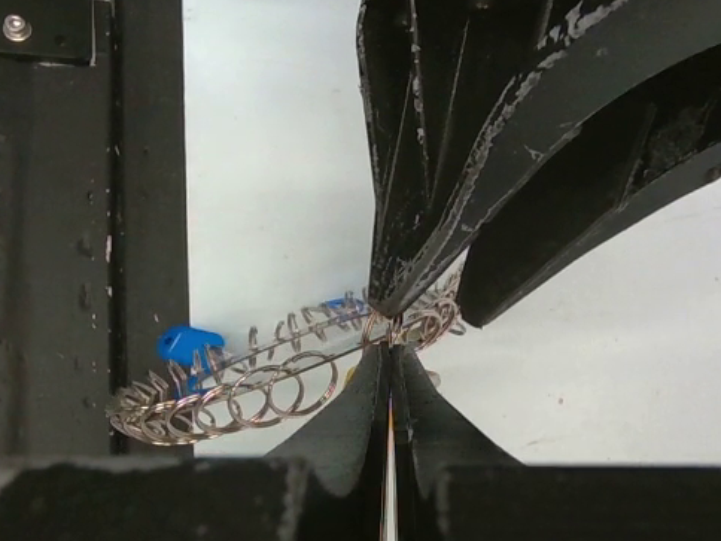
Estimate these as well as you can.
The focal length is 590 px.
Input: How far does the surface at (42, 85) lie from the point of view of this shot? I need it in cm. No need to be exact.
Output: around 34cm
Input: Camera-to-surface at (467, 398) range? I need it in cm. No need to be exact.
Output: around 38cm
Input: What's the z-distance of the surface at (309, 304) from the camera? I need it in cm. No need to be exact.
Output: around 37cm
